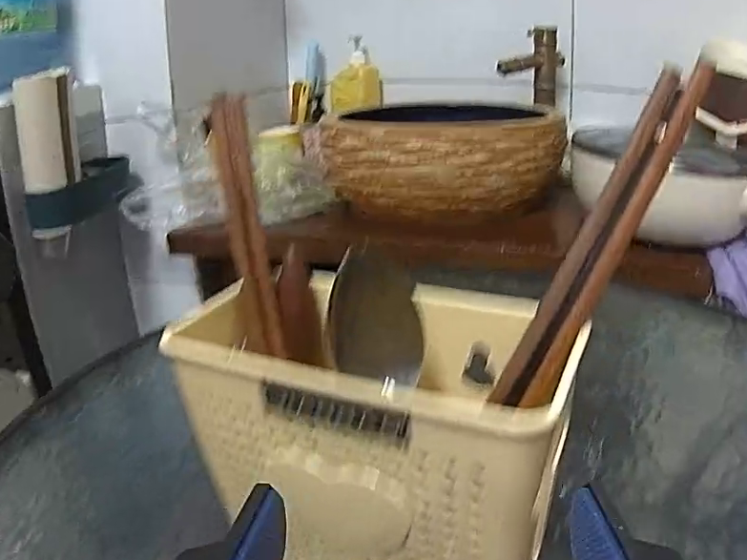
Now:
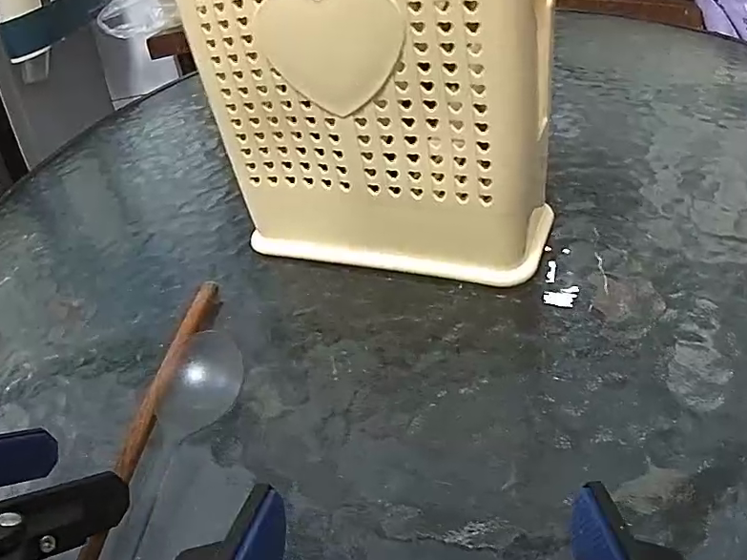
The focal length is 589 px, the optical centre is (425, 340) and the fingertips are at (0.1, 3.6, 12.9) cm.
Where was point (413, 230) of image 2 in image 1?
out of view
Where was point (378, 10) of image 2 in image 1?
[385, 510]
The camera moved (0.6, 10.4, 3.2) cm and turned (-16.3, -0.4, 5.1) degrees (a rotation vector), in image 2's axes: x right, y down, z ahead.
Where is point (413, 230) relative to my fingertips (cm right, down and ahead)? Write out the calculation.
Same point in image 1: out of view, so can't triangulate
Depth ~ 23.2 cm
Right of the camera = (x - centre x) * depth / focal length = (413 - 425) * 23.2 / 589 = -0.5 cm
Down from the camera = (y - centre y) * depth / focal length = (230 - 340) * 23.2 / 589 = -4.3 cm
Offset = (right, down, depth) - fingertips = (-0.5, -4.3, 23.2) - (0.1, 3.6, 12.9) = (-0.6, -7.9, 10.3) cm
Between the fingers? no
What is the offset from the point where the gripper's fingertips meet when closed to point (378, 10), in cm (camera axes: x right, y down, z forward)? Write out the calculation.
Same point in image 1: (385, 510)
Lens distortion: too large to triangulate
Depth ~ 16.6 cm
Right of the camera ~ -1.5 cm
Down from the camera ~ -10.5 cm
Offset = (right, down, depth) - fingertips = (-1.5, -10.5, 16.6) - (0.1, 3.6, 12.9) = (-1.6, -14.1, 3.7) cm
Between the fingers? no
